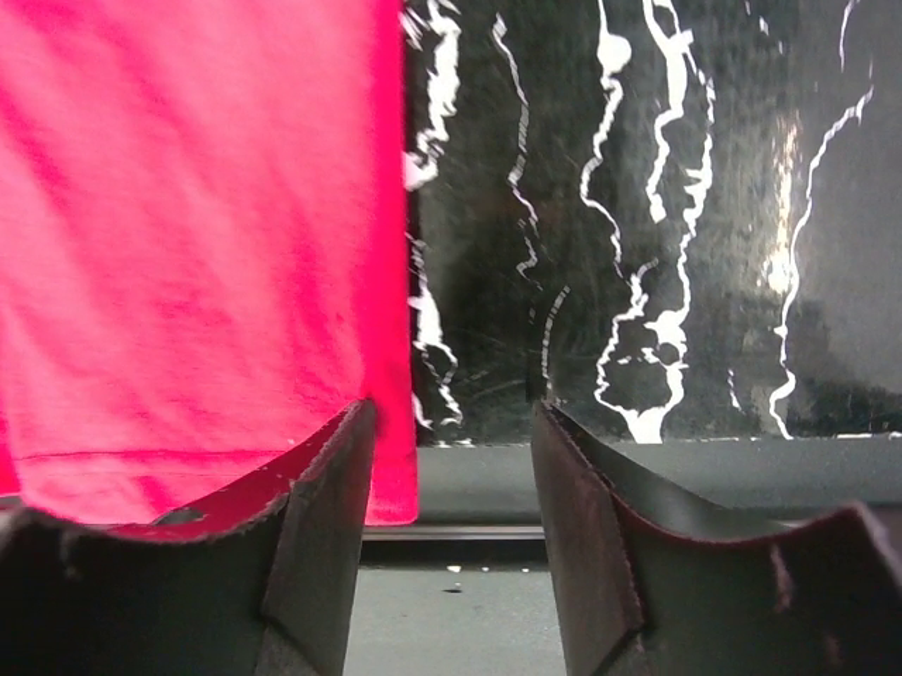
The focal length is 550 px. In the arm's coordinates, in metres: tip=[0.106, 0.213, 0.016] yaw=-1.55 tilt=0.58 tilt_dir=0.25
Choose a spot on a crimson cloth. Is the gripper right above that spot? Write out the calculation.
Crimson cloth: pixel (205, 247)
Where the gripper would land: (455, 400)
Offset right in the image ≈ -0.065 m
Offset up in the image ≈ 0.044 m
Image right, in the arm's axes = (cos(yaw), sin(yaw)) = (cos(-1.55), sin(-1.55)) = (0.021, -1.000)
Image up, in the arm's axes = (-sin(yaw), cos(yaw)) = (1.000, 0.021)
Move = offset right * image right + offset up * image up = -0.065 * (0.021, -1.000) + 0.044 * (1.000, 0.021) = (0.043, 0.066) m
New position = tip + move = (0.106, 0.213) + (0.043, 0.066) = (0.149, 0.279) m
Distance to move = sqrt(0.043^2 + 0.066^2) = 0.079 m
Lined up (within 0.02 m)? 0.079 >= 0.02, so no
